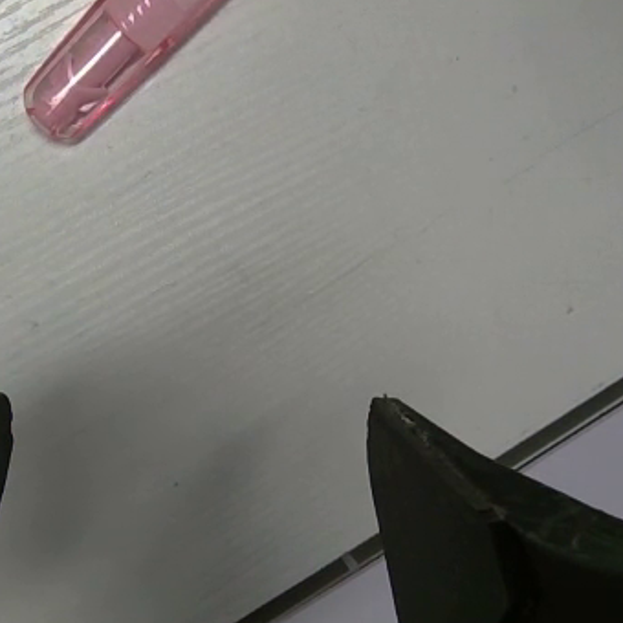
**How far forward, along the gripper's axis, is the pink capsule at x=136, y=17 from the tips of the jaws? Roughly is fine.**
Still 5 in.

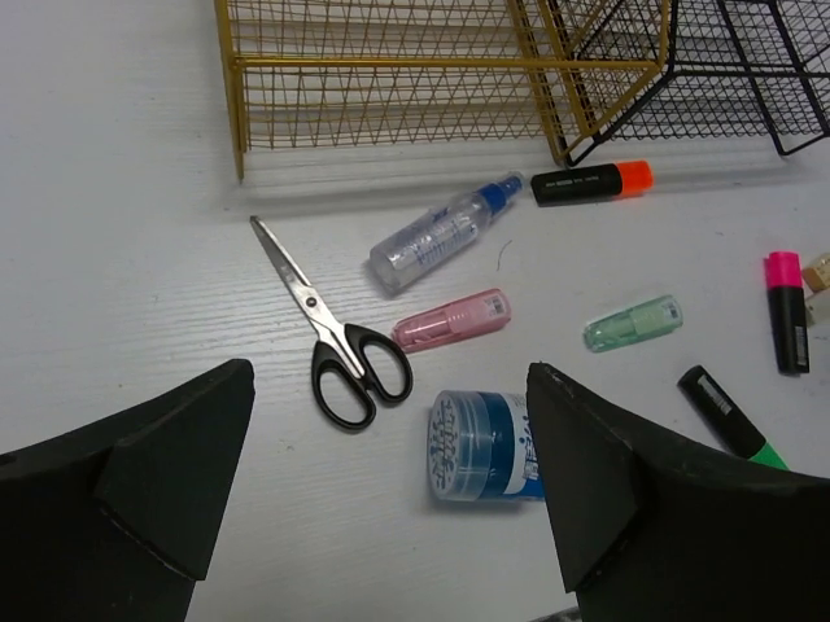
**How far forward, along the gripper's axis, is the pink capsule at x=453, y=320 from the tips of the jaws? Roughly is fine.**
Still 5 in.

